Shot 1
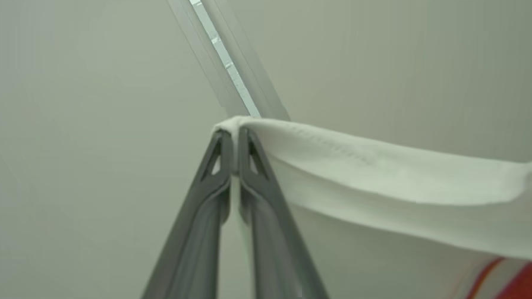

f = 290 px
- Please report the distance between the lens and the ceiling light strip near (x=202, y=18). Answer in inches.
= 15.9
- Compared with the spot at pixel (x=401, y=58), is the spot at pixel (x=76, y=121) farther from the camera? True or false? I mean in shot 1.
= false
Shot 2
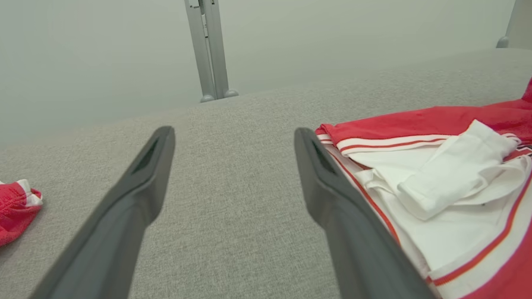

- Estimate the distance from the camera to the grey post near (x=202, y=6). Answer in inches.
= 25.2
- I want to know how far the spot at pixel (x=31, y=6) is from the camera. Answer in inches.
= 20.3
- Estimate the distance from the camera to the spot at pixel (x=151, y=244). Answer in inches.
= 9.0
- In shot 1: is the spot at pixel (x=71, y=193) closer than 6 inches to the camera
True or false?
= false
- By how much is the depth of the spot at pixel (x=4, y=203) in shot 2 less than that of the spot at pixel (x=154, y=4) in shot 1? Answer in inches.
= 6.5
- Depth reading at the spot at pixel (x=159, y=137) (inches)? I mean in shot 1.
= 15.4
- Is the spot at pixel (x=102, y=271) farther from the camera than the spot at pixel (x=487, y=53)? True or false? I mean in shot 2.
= false
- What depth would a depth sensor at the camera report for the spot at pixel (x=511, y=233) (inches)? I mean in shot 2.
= 8.5
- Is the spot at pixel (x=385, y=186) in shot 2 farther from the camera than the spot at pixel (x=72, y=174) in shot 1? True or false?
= false
